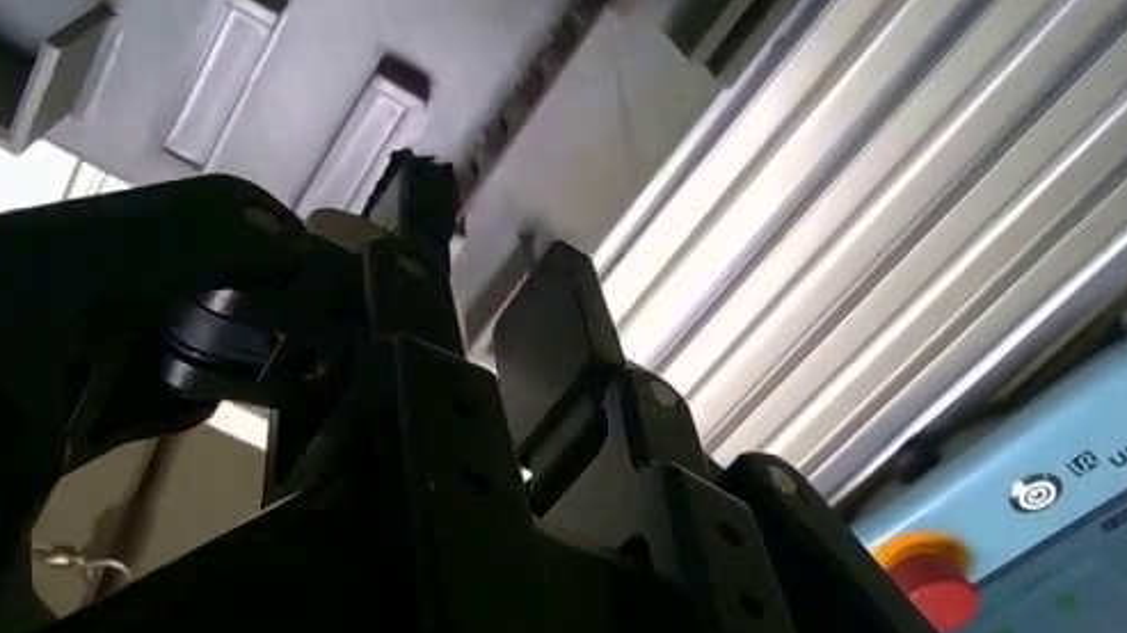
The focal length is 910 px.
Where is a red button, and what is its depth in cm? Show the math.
Pixel: (933, 577)
Opposite edges: (913, 555), (968, 622)
Apparent span = √((968 - 913)² + (622 - 555)²) = 87 px
Real span ≈ 2.8 cm
Depth = focal length × real span / apparent span = 910 × 2.8 / 87 = 29.3 cm
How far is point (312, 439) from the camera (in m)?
0.104
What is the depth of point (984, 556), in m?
0.323
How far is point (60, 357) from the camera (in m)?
0.076
